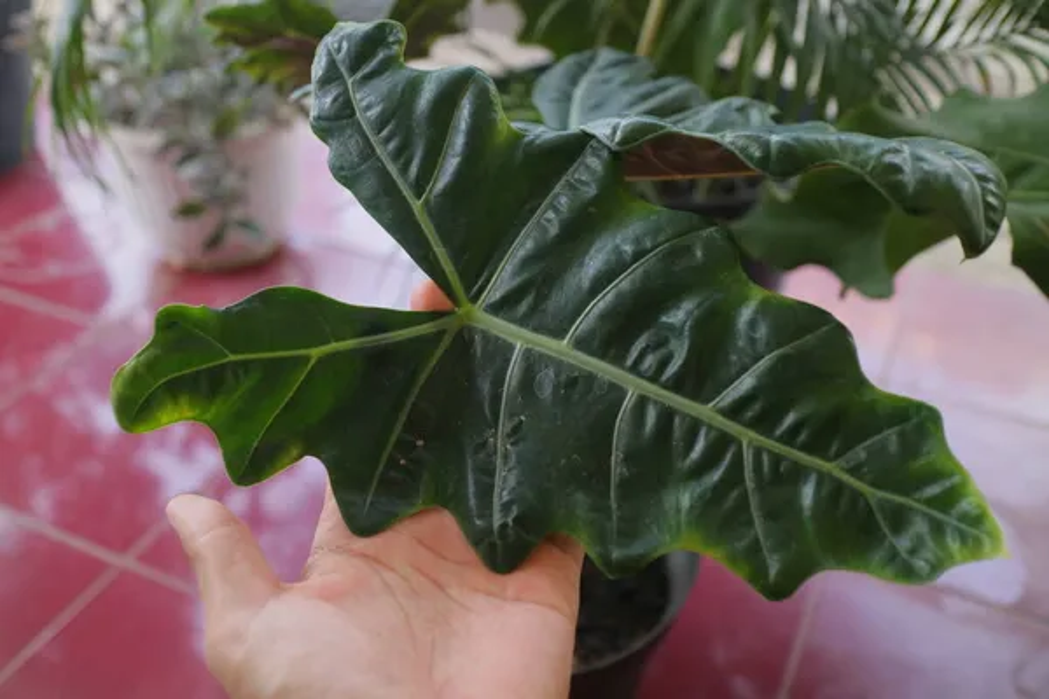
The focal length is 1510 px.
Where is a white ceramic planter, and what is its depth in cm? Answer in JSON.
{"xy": [172, 191], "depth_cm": 162.4}
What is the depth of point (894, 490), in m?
0.745
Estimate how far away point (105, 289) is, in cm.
170.5
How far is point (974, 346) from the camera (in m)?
1.662
